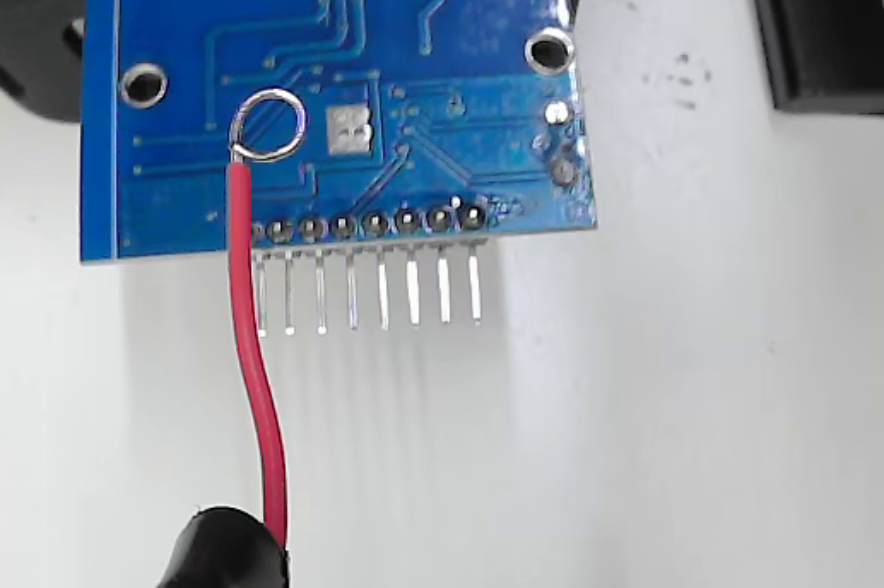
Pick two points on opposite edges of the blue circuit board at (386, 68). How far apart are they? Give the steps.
True size ~ 8.6 cm
Endpoints: (86, 68), (573, 68)
Apparent size = 573 - 86 = 487 px
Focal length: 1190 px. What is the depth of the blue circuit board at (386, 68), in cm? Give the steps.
Depth = focal length * true size / apparent size = 1190 * 8.6 / 487 = 21.0 cm
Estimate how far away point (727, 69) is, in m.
0.275
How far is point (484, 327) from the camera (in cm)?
26.9
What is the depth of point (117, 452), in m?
0.272
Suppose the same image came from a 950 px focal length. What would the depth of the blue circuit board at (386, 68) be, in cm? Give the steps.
Depth = focal length * true size / apparent size = 950 * 8.6 / 487 = 16.8 cm
